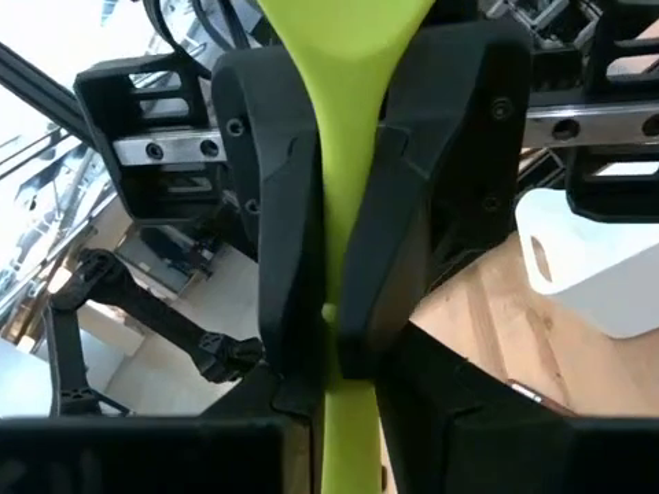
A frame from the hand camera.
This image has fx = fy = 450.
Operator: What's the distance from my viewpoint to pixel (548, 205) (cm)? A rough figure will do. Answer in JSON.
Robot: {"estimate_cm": 43}
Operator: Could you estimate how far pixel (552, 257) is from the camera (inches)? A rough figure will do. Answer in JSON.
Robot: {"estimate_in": 16}
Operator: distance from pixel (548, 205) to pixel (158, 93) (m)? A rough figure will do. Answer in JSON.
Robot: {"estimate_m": 0.38}
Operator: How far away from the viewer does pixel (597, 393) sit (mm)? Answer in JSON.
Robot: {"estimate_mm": 351}
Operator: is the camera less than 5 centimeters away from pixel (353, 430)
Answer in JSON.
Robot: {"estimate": false}
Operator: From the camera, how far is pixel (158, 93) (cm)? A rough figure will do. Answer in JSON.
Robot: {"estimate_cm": 15}
